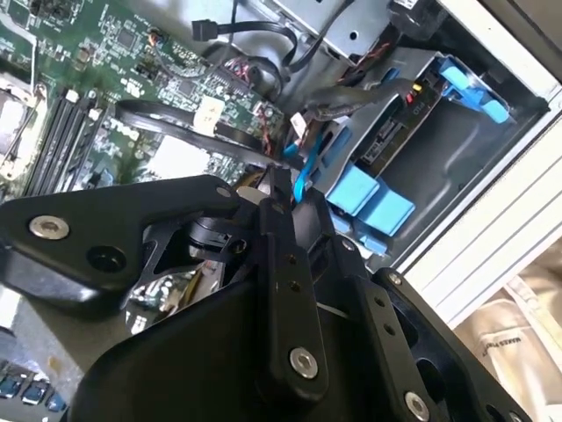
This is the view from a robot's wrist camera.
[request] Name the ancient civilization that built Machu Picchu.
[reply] The Inca
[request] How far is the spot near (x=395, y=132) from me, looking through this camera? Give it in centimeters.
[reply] 20.1 cm.
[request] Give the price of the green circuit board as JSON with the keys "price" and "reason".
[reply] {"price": null, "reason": "The price can't be told from the photo."}
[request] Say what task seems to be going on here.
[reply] Working inside an opened computer
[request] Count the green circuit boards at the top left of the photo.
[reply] One green board
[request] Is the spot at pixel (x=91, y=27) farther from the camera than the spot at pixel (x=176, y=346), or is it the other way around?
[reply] The spot at pixel (x=91, y=27).
